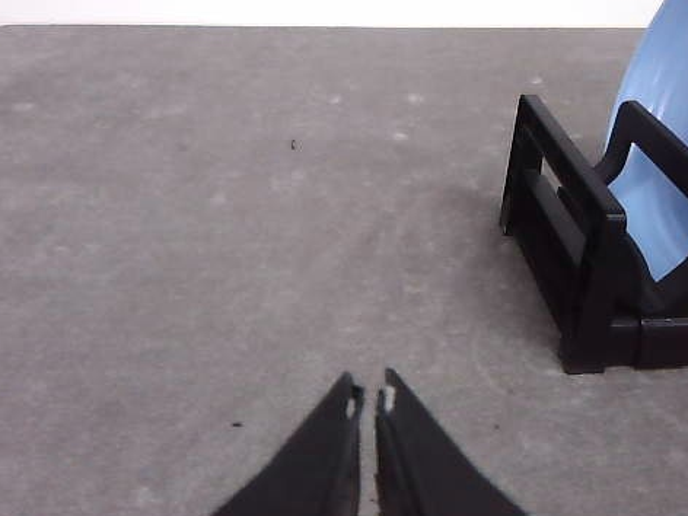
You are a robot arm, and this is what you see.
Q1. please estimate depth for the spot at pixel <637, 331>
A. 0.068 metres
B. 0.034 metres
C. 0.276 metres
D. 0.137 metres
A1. C

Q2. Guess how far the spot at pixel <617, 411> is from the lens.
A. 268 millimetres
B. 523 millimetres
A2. A

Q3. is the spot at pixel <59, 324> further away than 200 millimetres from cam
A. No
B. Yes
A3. B

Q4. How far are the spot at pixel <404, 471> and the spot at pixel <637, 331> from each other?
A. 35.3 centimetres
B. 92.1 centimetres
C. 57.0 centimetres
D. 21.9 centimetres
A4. D

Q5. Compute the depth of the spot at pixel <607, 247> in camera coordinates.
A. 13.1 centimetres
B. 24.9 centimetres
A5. B

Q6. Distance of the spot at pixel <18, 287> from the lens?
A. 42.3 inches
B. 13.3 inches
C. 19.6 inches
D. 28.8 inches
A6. B

